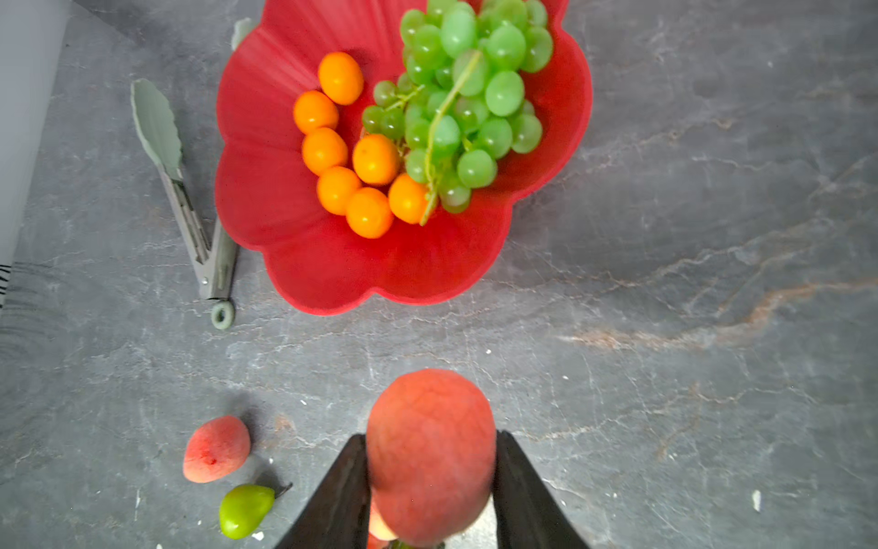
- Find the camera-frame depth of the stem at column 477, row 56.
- Approximately 5.6 inches
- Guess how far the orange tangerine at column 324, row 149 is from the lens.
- Approximately 8.8 inches
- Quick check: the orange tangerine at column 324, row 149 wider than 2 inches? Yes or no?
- No
